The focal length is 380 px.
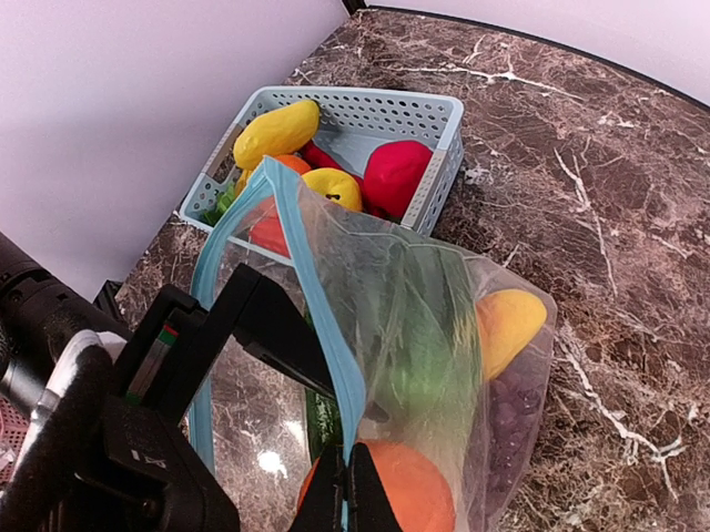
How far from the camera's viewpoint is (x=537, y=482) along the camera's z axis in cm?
25.4

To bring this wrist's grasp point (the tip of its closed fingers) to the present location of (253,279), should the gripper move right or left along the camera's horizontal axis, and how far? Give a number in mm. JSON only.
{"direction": "left", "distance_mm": 30}

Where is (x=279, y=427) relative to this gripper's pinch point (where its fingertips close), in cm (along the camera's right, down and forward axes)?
(-6.9, 11.6, 27.8)

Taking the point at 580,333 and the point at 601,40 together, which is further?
the point at 601,40

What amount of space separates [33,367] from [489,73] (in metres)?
0.53

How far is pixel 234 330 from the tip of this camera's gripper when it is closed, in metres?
0.06

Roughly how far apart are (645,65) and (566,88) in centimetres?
12.9

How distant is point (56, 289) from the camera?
0.383 ft

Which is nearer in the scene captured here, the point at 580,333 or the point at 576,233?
the point at 580,333

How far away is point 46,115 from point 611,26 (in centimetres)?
77.5

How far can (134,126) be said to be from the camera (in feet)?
1.68

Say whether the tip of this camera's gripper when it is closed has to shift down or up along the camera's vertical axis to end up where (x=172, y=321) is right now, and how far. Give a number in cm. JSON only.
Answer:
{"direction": "up", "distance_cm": 3.5}

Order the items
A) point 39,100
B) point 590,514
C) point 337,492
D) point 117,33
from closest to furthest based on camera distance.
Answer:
point 337,492 → point 590,514 → point 39,100 → point 117,33

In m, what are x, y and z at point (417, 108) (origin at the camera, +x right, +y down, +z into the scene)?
(0.075, -0.164, 0.364)

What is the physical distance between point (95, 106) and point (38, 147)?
109mm

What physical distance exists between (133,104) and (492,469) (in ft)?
2.15

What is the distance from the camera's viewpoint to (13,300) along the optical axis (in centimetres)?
10.0

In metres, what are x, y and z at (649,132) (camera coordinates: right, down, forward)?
(0.338, -0.149, 0.309)

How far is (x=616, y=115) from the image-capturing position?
0.33 m

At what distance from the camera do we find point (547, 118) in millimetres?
370

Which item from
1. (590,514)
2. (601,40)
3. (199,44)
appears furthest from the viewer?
(199,44)

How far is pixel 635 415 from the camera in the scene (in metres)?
0.24

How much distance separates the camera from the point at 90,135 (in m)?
0.47

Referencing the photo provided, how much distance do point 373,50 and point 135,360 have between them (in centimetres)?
58.3

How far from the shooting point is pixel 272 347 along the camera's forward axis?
4.87 inches

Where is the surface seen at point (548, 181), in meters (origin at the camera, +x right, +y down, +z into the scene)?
(0.209, -0.088, 0.345)

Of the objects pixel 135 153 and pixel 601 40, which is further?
pixel 135 153
